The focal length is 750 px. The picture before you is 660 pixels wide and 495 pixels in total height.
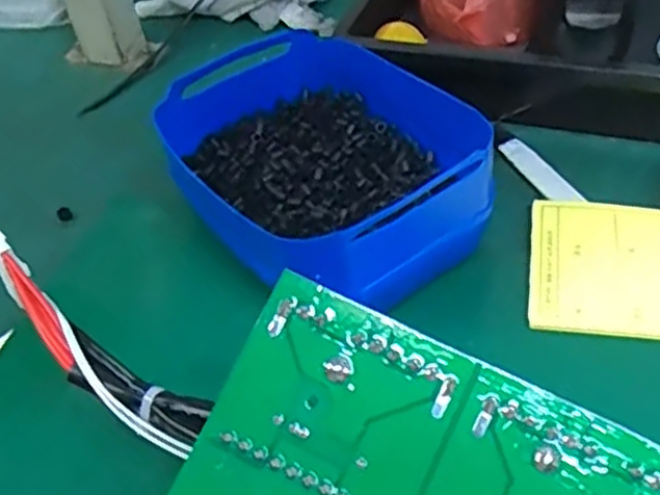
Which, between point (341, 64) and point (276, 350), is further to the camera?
point (341, 64)

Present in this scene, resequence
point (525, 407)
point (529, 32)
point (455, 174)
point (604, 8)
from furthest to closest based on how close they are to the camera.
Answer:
point (529, 32) → point (604, 8) → point (455, 174) → point (525, 407)

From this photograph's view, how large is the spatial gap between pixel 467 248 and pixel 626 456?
0.252 m

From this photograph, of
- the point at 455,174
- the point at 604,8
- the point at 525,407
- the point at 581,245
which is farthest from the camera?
the point at 604,8

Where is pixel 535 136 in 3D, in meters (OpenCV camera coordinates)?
(0.145, -0.078, 0.525)

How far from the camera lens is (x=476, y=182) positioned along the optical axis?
40.5cm

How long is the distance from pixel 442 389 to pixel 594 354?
0.221 m

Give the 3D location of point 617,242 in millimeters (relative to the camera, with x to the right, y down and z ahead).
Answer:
(170, -3, 438)

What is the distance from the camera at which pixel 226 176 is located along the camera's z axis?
0.480 m

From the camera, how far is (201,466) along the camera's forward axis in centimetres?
20.4

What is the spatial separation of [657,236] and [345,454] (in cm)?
30.9

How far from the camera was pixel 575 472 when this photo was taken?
0.193 meters

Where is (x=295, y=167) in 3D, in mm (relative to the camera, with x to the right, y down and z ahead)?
(-22, -52, 486)

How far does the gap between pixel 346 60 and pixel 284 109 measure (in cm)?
5.9

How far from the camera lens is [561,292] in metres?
0.419

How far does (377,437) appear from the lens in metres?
0.202

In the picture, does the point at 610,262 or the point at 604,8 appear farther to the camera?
the point at 604,8

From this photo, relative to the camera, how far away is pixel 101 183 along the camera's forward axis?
570 millimetres

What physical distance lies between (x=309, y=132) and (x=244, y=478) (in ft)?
1.110

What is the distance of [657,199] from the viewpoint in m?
0.465

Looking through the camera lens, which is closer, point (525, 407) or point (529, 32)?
point (525, 407)

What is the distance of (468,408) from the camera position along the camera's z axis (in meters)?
0.200

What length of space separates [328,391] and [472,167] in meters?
0.222
